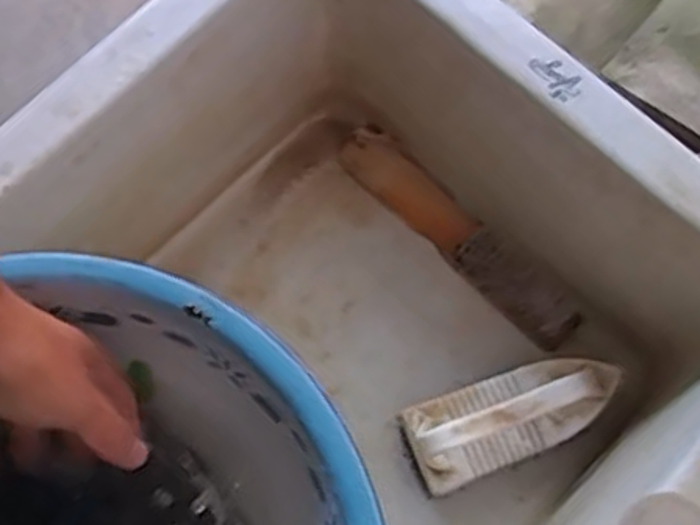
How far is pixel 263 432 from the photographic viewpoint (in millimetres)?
513

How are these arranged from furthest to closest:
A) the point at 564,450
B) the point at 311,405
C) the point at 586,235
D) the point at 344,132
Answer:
the point at 344,132, the point at 564,450, the point at 586,235, the point at 311,405

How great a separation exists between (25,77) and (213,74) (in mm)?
883

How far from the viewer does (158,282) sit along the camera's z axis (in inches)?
18.47

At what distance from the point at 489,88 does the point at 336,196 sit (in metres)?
0.19

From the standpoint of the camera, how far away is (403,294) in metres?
0.67

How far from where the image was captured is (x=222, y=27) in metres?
0.55

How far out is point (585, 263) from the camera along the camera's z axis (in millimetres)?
611

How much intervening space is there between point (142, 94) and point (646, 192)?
0.28 metres

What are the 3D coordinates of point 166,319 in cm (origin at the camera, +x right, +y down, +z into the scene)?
(-9.7, 3.0, 48.8)

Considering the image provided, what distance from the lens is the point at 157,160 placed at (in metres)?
0.60

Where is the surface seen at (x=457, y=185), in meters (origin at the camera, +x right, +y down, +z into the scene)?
(0.077, -0.056, 0.671)

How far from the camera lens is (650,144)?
0.50 metres

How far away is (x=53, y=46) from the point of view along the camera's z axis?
1349 millimetres

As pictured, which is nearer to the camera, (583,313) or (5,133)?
(5,133)

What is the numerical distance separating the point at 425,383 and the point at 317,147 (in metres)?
0.20

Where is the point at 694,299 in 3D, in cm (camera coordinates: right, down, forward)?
(19.9, 2.1, 54.0)

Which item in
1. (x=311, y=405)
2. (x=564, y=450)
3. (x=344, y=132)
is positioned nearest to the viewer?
(x=311, y=405)

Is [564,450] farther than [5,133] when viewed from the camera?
Yes

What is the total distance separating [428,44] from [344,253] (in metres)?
0.18

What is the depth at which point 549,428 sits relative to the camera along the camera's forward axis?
23.79 inches

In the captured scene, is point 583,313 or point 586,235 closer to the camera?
point 586,235

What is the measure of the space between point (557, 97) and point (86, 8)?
1.02 m
